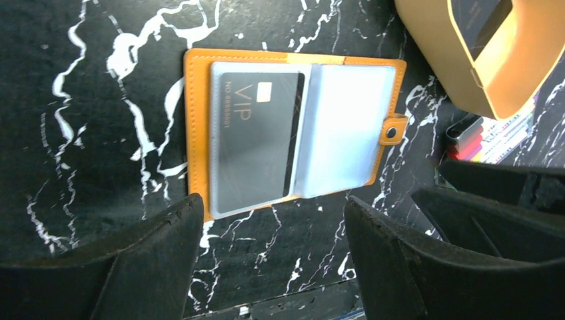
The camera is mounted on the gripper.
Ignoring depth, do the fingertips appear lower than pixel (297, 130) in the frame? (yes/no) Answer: Yes.
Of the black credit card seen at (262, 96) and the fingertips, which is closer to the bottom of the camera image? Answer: The fingertips are closer to the bottom edge than the black credit card seen at (262, 96).
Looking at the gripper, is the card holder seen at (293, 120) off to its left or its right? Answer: That's right.
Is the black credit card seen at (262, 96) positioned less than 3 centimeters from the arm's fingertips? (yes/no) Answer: No.
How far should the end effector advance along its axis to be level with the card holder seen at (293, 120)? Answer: Roughly 5.2 centimeters ahead of the tips.
